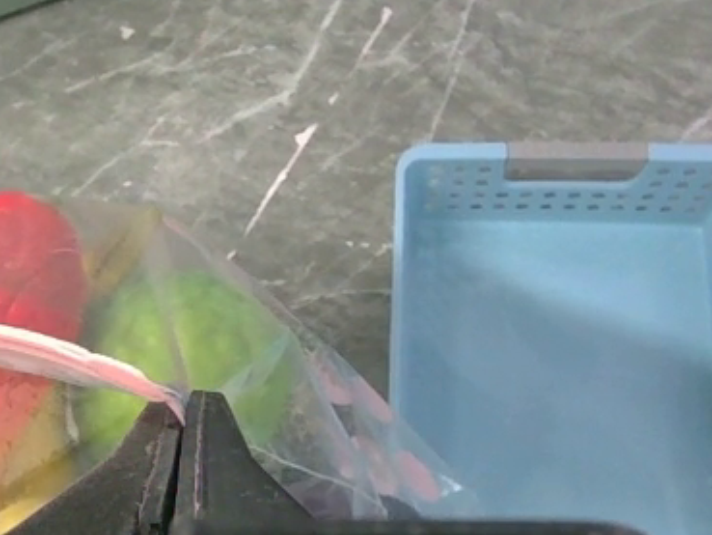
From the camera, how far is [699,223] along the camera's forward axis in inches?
23.10

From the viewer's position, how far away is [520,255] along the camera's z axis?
0.587 metres

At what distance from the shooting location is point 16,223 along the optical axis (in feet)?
0.801

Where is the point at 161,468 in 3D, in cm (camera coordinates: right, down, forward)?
(-2.4, 2.4, 9.9)

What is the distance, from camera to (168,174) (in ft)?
2.033

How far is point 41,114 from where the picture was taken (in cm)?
64.2

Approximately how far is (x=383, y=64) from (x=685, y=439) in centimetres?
33.1

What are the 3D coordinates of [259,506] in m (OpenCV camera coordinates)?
(-0.010, 0.025, 0.087)

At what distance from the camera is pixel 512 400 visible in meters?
0.554

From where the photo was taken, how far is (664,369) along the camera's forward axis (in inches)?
22.01

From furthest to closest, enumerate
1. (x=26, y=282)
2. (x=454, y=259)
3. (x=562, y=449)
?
(x=454, y=259) → (x=562, y=449) → (x=26, y=282)

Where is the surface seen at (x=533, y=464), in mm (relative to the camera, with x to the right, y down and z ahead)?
(108, 123, 540)

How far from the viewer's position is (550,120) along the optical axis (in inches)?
24.64

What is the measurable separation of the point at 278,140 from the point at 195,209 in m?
0.081

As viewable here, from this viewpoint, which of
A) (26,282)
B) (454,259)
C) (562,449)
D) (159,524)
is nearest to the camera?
(159,524)

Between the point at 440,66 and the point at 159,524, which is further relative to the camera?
the point at 440,66

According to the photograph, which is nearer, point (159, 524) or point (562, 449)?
point (159, 524)

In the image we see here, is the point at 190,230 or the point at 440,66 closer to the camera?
the point at 190,230

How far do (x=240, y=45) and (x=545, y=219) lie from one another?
0.267 m

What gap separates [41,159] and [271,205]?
18.8cm

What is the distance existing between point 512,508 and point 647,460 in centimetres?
8.7

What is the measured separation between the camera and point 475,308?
1.888 ft

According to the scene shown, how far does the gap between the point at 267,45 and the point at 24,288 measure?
0.461 metres
